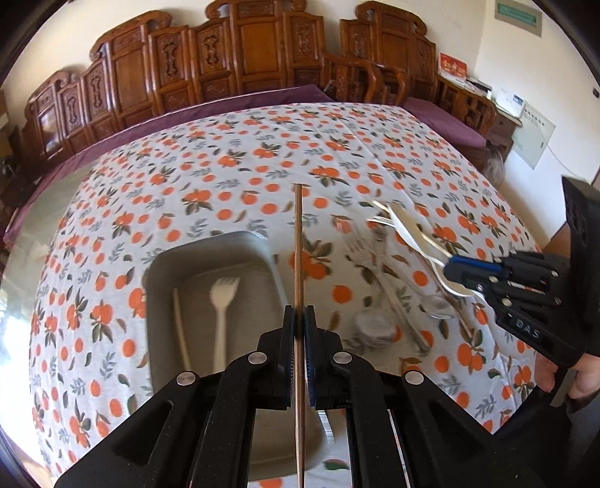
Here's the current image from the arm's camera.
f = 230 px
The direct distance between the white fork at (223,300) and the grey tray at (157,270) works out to 7.4 cm.
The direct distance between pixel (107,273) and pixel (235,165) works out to 27.4 cm.
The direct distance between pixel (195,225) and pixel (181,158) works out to 20.8 cm.
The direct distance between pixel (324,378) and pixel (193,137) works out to 55.4 cm.
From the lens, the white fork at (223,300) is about 20.6 cm away.
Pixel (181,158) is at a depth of 39.2 cm.
